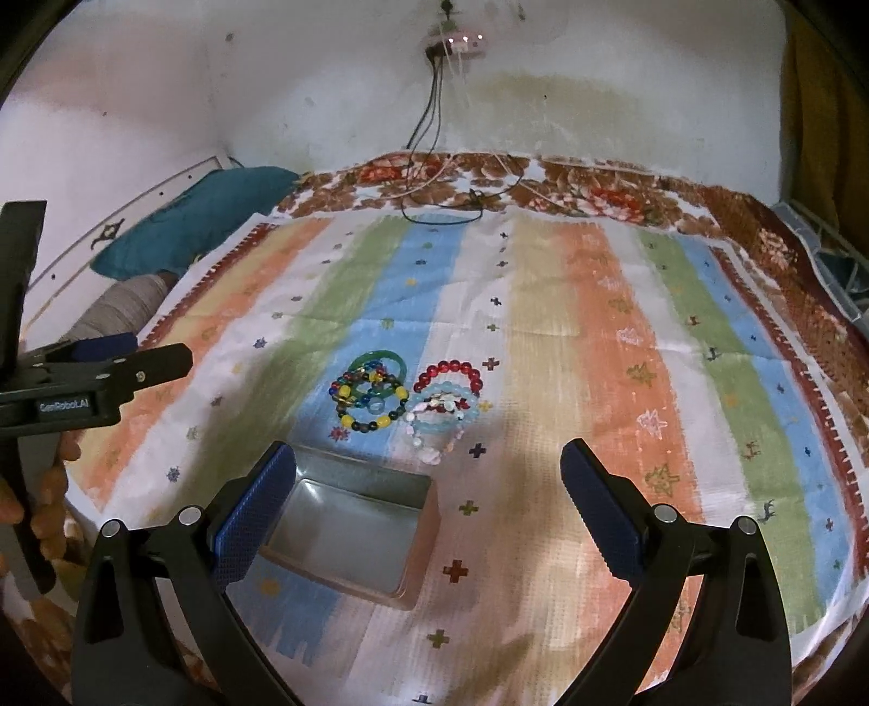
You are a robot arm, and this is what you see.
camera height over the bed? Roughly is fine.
About 28 centimeters.
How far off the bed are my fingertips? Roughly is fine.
About 16 centimeters.
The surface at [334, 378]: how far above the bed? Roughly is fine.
About 0 centimeters.
